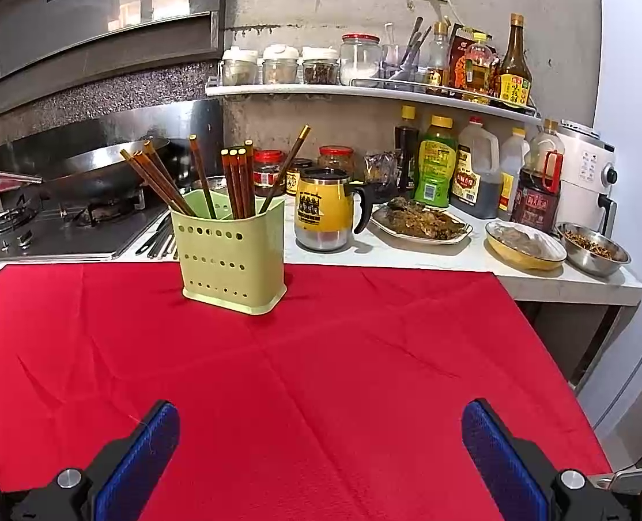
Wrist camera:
**Question:** Taking depth into account, what's the distance between the spot at pixel (340,400) and the spot at pixel (359,255) (cm)?
**Answer:** 32.3

**Question:** Report the depth value at the spot at pixel (359,255). Measure in cm.
**Answer:** 61.2

**Question:** Is it more than 20 cm from the camera to the spot at pixel (340,400)? Reply YES or NO.
**Answer:** YES

**Question:** How much farther away does the spot at pixel (208,138) sit than the spot at pixel (454,37) (cm)?
**Answer:** 18.8

**Question:** From this vantage point, how far off is the spot at pixel (42,361) (cm)?
**Answer:** 33.6

**Question:** Now find how far the spot at pixel (208,138) is from the spot at pixel (454,37). Measure in cm.
**Answer:** 68.1

**Question:** How far is the spot at pixel (154,175) from the spot at pixel (294,379) (cm)?
**Answer:** 26.5

